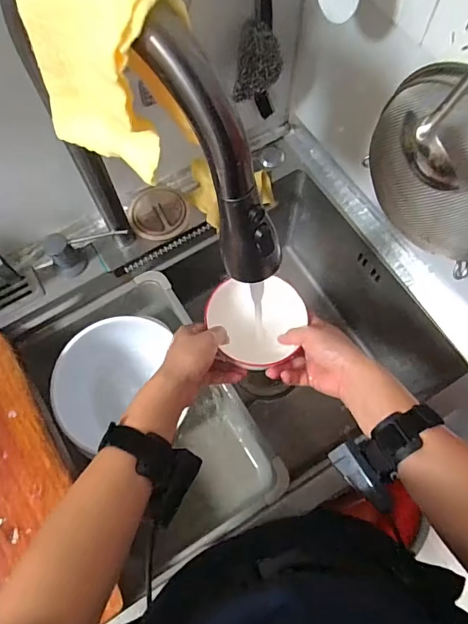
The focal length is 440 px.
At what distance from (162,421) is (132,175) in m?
0.357

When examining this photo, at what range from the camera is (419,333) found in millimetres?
579

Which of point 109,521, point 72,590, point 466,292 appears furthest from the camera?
point 466,292

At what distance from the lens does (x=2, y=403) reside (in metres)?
0.502

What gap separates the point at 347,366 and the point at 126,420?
21.6 cm

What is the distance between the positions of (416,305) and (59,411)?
1.572 feet

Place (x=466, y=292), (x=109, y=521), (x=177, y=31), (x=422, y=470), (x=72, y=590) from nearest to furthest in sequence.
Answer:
1. (x=177, y=31)
2. (x=72, y=590)
3. (x=109, y=521)
4. (x=422, y=470)
5. (x=466, y=292)

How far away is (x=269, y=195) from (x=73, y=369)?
35.6cm

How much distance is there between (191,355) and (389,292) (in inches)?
12.21

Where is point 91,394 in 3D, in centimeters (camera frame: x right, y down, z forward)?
(-19.6, 11.4, 60.1)

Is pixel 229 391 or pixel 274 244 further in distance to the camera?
pixel 229 391

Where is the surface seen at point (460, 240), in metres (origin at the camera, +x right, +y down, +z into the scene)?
(0.208, -0.066, 0.401)

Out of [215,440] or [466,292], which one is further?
[215,440]

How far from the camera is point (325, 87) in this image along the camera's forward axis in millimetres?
540

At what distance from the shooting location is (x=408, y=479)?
0.367 meters

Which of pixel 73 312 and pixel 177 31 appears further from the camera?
pixel 73 312

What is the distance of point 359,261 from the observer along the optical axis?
24.46 inches

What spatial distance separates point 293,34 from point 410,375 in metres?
0.488

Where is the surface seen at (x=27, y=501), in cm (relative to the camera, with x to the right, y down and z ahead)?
(-22.0, 20.1, 46.5)

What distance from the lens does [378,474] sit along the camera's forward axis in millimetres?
398

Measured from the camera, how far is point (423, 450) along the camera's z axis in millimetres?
367

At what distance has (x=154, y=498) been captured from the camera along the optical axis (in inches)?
15.27

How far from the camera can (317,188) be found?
2.024 feet
